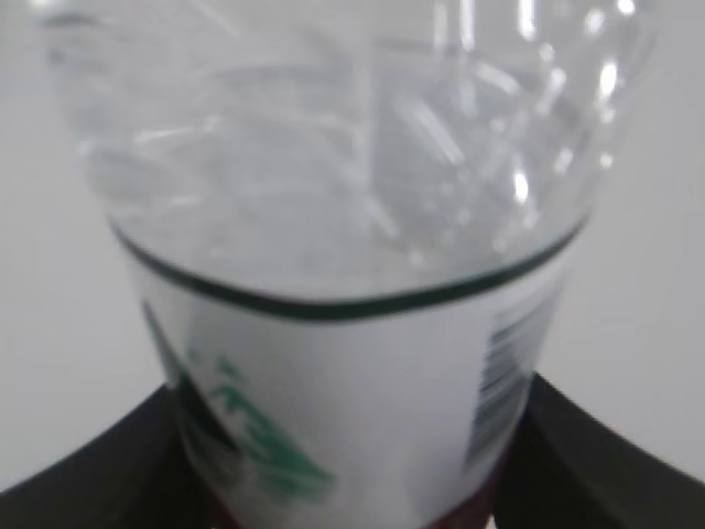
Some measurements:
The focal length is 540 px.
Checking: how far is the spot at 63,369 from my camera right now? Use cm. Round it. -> 33 centimeters
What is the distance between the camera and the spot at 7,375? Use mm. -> 327 millimeters
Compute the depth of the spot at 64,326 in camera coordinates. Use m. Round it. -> 0.33 meters
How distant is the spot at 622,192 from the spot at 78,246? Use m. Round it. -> 0.33 meters
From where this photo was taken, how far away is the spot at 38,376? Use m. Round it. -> 0.33 meters
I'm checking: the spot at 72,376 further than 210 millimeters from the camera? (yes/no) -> Yes
